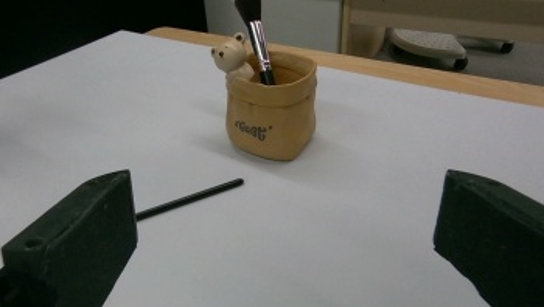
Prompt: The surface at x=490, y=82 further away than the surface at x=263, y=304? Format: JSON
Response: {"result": true}

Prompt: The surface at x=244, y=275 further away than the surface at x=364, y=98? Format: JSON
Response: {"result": false}

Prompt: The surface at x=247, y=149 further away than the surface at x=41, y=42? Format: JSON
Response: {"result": false}

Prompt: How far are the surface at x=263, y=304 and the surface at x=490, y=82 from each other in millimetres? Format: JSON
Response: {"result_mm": 413}

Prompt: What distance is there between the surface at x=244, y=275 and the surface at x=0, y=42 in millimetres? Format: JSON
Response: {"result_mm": 1168}

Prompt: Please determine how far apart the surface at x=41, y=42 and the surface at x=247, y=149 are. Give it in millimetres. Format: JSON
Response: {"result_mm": 1108}

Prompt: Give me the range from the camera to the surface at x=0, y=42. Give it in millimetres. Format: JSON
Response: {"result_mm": 969}

